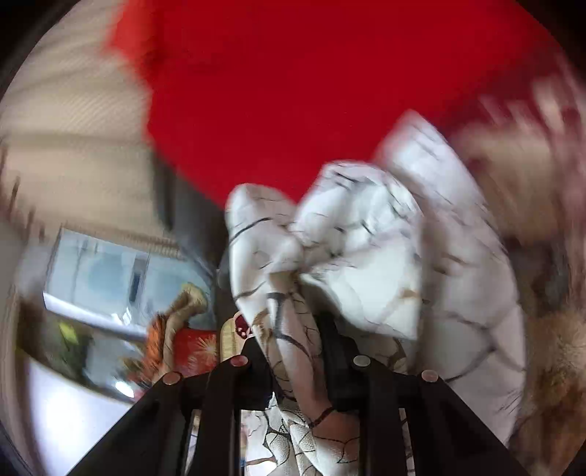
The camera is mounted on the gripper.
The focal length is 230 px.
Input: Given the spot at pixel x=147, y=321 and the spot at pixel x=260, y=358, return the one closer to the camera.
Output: The spot at pixel x=260, y=358
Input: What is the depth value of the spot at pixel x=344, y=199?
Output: About 123 mm
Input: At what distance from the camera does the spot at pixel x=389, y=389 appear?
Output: About 65 mm
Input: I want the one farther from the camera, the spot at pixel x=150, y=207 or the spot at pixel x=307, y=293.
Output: The spot at pixel x=150, y=207
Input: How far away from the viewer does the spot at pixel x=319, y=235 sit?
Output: About 124 mm
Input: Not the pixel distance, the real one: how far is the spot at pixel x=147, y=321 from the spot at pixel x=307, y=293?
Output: About 1300 mm
